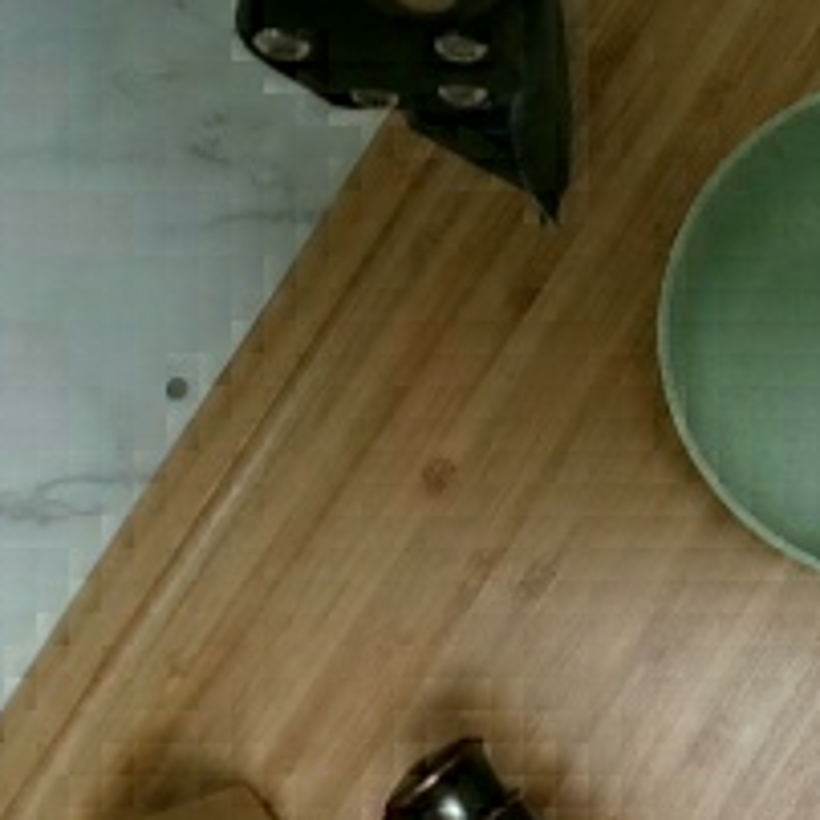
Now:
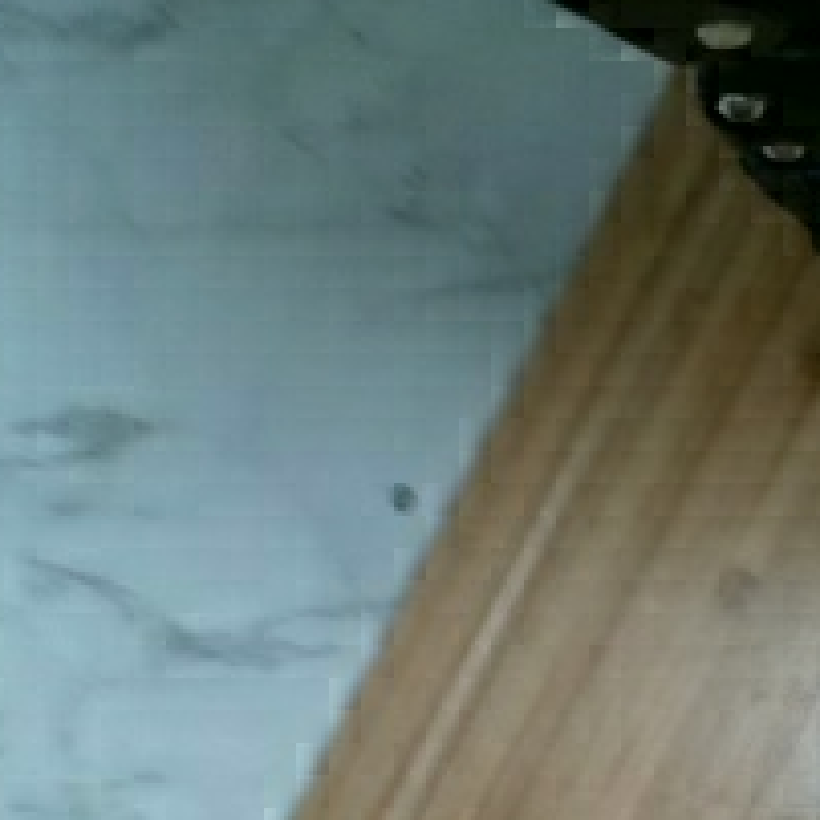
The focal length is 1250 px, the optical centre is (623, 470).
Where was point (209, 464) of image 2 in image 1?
[13, 349]
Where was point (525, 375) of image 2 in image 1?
[282, 288]
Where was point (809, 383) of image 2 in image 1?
[515, 313]
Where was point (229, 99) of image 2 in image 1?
[64, 46]
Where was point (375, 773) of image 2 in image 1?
[122, 606]
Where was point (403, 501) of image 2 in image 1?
[177, 390]
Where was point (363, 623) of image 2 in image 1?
[132, 491]
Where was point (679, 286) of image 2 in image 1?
[415, 226]
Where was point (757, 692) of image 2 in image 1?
[446, 557]
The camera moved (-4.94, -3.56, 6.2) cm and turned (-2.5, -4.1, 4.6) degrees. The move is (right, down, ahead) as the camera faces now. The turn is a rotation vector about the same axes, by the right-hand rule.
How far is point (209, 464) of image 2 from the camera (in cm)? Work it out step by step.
Same point in image 1: (13, 349)
Lens distortion: small
Corrected for the turn = (13, 349) rotated by (2.5, 4.1, -4.6) degrees = (108, 343)
Disparity in y = 343 - 464 = -121 px
Pixels from centre = 343 - 470 = -127 px
Depth = (focal length × move down - pixels from centre × move ahead) / disparity = (1250 × (-3.56) - (-127) × 6.2) / (-121) = (-4450 - (-787.4)) / (-121) = -3662.6 / (-121) = 30.3 cm
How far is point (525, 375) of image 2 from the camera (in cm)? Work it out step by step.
Same point in image 1: (282, 288)
Lens distortion: small
Corrected for the turn = (282, 288) rotated by (2.5, 4.1, -4.6) degrees = (359, 260)
Disparity in x = 359 - 525 = -166 px
Pixels from centre = 359 - 623 = -264 px
Depth = (focal length × move right - pixels from centre × move ahead) / disparity = (1250 × (-4.94) - (-264) × 6.2) / (-166) = (-6175 - (-1636.8)) / (-166) = -4538.2 / (-166) = 27.3 cm
